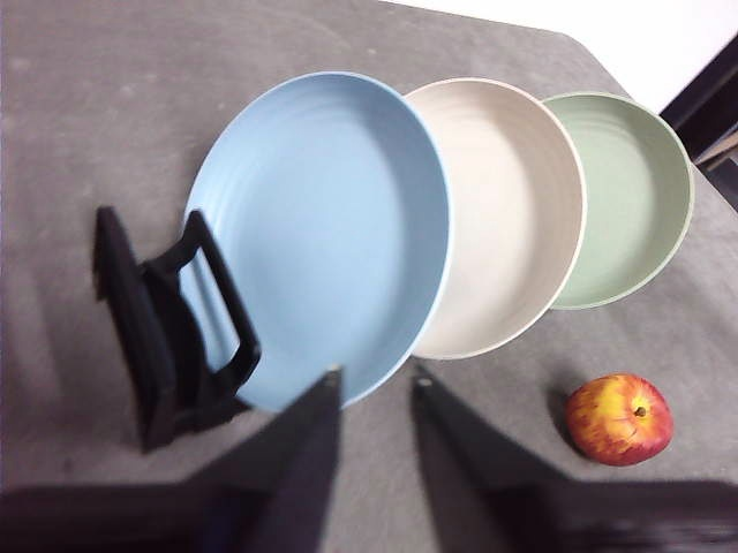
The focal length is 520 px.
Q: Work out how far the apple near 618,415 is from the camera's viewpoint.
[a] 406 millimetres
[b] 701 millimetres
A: [a] 406 millimetres
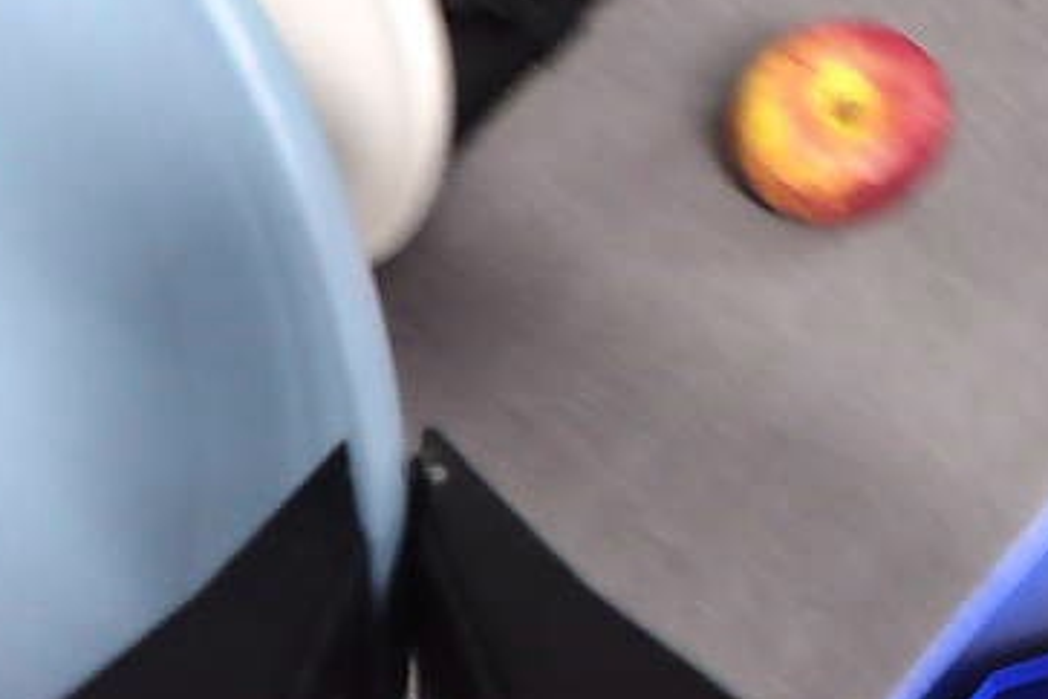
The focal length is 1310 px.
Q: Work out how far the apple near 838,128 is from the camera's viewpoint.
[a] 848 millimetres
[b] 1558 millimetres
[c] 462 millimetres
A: [c] 462 millimetres
